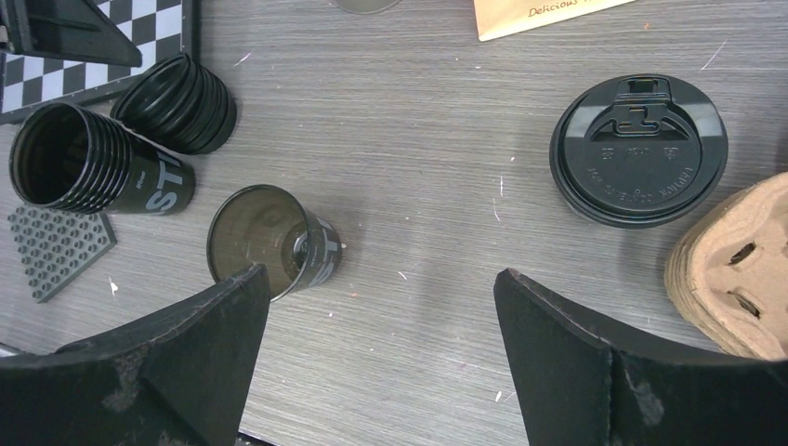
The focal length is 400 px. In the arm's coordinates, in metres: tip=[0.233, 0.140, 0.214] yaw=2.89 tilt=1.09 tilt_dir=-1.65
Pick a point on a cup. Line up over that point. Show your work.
Cup: at (267, 231)
Going straight down, the gripper lands at: (457, 292)
Offset right in the picture: about -0.155 m
Offset up in the picture: about 0.051 m
Picture right, in the arm's axes = (cos(yaw), sin(yaw)) = (cos(2.89), sin(2.89)) = (-0.969, 0.249)
Picture up, in the arm's axes = (-sin(yaw), cos(yaw)) = (-0.249, -0.969)
Move = offset right * picture right + offset up * picture up = -0.155 * (-0.969, 0.249) + 0.051 * (-0.249, -0.969) = (0.137, -0.088) m
New position = tip + move = (0.233, 0.140) + (0.137, -0.088) = (0.370, 0.052) m
Distance to move = sqrt(0.137^2 + (-0.088)^2) = 0.163 m
Lined up already (within 0.02 m)? 0.163 >= 0.02, so no
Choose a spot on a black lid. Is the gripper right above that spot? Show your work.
Black lid: at (638, 144)
Going straight down, the gripper lands at: (457, 292)
Offset right in the picture: about 0.118 m
Offset up in the picture: about 0.077 m
Picture right, in the arm's axes = (cos(yaw), sin(yaw)) = (cos(2.89), sin(2.89)) = (-0.969, 0.249)
Picture up, in the arm's axes = (-sin(yaw), cos(yaw)) = (-0.249, -0.969)
Move = offset right * picture right + offset up * picture up = 0.118 * (-0.969, 0.249) + 0.077 * (-0.249, -0.969) = (-0.134, -0.045) m
New position = tip + move = (0.233, 0.140) + (-0.134, -0.045) = (0.099, 0.095) m
Distance to move = sqrt((-0.134)^2 + (-0.045)^2) = 0.141 m
Lined up (within 0.02 m)? 0.141 >= 0.02, so no
